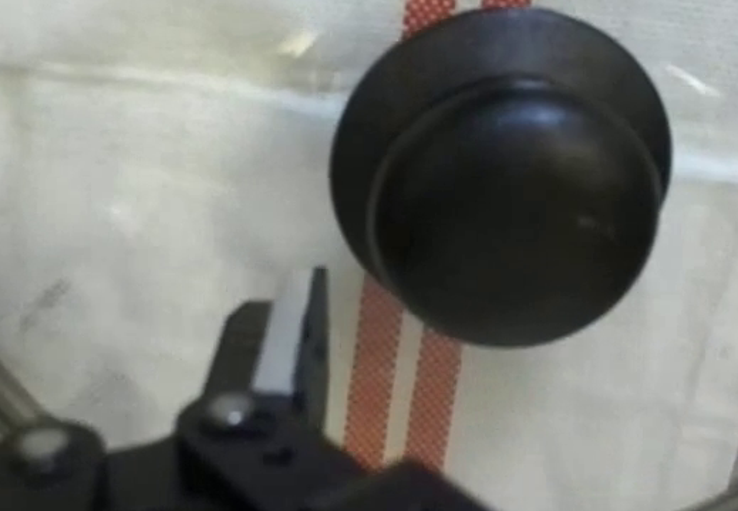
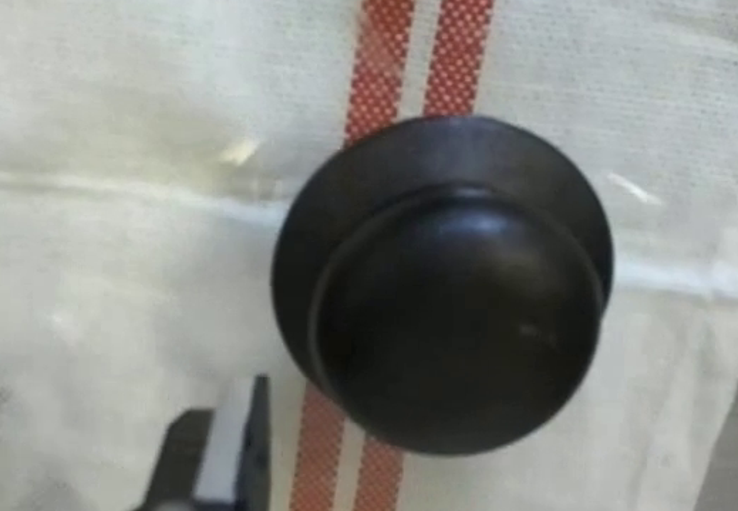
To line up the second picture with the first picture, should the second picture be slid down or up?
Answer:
up
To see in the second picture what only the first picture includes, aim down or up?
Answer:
down
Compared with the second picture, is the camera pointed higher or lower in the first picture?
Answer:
lower
